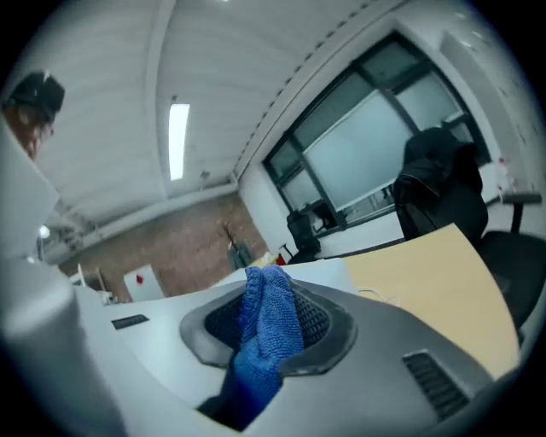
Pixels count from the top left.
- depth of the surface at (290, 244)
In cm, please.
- About 300.4 cm.
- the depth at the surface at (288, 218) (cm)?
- About 252.7 cm.
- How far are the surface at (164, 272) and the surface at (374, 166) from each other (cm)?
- About 433.0 cm.
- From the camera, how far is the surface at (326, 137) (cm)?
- About 195.0 cm.
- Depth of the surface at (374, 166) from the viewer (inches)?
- About 62.2 in.
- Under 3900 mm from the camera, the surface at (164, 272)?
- Yes.
